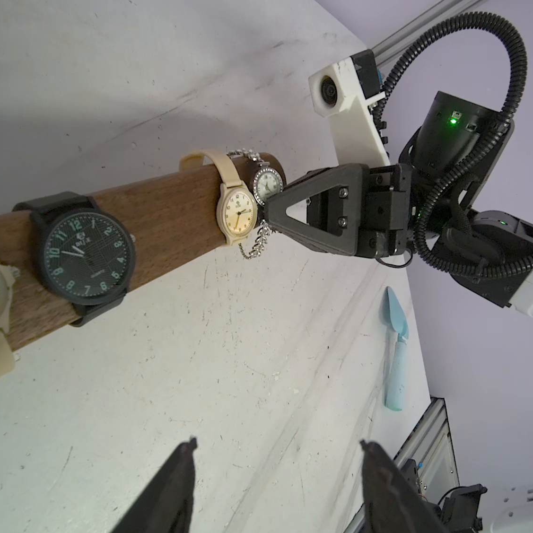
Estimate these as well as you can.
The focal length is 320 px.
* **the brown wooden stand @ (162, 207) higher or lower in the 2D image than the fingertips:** higher
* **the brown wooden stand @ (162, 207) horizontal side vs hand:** left
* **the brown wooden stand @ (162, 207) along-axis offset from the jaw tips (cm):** 11.2
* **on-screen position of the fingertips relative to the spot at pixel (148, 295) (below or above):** below
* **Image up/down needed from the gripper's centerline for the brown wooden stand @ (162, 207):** up
